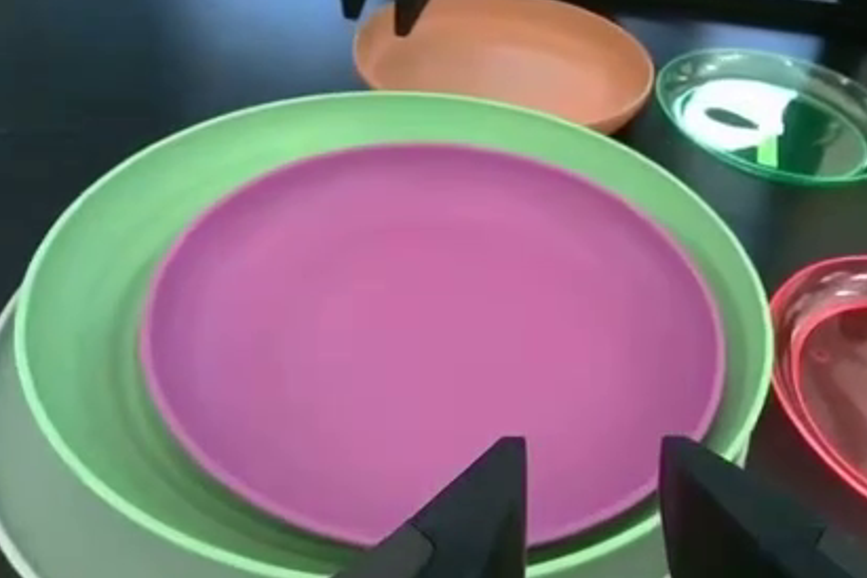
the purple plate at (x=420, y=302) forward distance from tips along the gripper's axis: 17.3 cm
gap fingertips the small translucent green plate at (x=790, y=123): 39.8 cm
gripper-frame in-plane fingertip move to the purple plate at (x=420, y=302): 5.4 cm left, then 2.4 cm down
